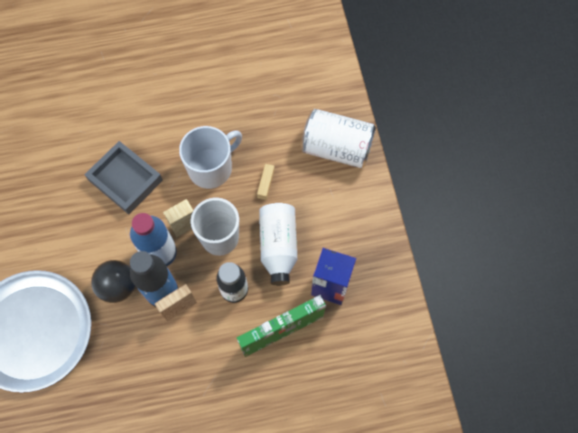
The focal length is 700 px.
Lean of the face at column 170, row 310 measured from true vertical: 1 deg
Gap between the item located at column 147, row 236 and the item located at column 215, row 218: 0.04 m
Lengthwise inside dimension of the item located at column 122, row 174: 0.08 m
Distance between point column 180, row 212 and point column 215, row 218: 0.07 m
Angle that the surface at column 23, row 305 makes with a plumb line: 90 deg
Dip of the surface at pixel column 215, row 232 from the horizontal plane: 0 deg
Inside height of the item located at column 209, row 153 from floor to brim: 0.07 m
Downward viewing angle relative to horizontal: 70 deg
